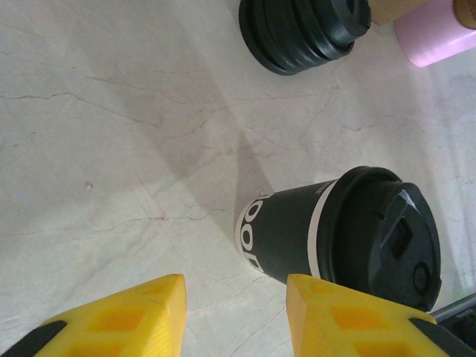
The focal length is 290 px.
| the takeout coffee at (338, 238) sideways correction (cm) | right by 5.1 |
| end effector approach offset of the takeout coffee at (338, 238) (cm) | 4.9 |
